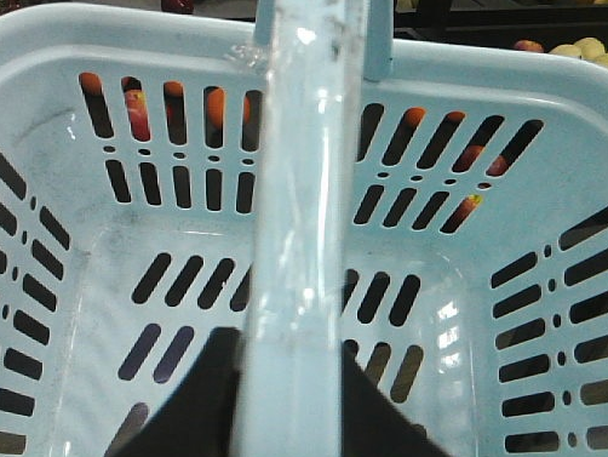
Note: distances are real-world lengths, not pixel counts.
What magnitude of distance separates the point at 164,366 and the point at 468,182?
18.1 centimetres

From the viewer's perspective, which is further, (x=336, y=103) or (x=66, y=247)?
(x=66, y=247)

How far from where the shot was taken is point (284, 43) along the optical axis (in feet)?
0.331

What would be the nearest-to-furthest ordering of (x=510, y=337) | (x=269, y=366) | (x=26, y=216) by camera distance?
(x=269, y=366)
(x=26, y=216)
(x=510, y=337)

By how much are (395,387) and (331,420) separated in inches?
10.18

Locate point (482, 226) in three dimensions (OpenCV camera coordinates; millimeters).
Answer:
(94, -1, 322)

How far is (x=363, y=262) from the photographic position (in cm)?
34.8

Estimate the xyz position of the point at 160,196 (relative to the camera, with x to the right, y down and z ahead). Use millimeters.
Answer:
(-79, -17, 326)

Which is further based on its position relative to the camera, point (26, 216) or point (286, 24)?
point (26, 216)

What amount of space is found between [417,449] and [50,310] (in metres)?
0.261

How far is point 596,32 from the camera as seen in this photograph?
150.0 cm

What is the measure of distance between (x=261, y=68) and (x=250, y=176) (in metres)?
0.090

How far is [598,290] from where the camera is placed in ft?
0.818

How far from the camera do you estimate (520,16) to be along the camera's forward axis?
4.958 ft

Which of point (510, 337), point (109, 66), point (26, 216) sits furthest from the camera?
point (510, 337)

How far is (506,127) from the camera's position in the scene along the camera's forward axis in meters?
0.255

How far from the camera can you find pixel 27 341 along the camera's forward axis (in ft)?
0.893

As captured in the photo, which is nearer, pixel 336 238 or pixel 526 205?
pixel 336 238

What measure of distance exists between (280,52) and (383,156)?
0.180m

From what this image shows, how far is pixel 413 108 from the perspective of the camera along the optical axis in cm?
25.9

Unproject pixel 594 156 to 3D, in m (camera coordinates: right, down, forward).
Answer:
(0.117, -0.029, 0.249)

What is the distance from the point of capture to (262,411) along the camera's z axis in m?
0.081
